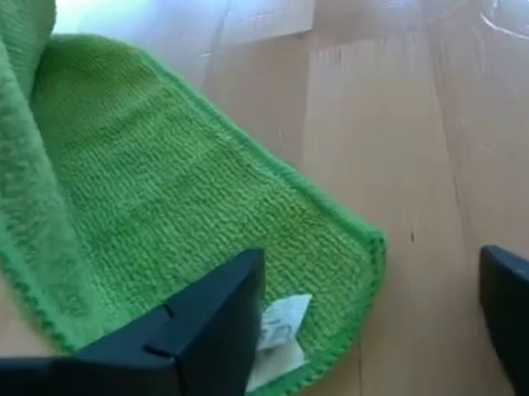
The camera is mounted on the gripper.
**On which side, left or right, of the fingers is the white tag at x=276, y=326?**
Left, judging by the image.

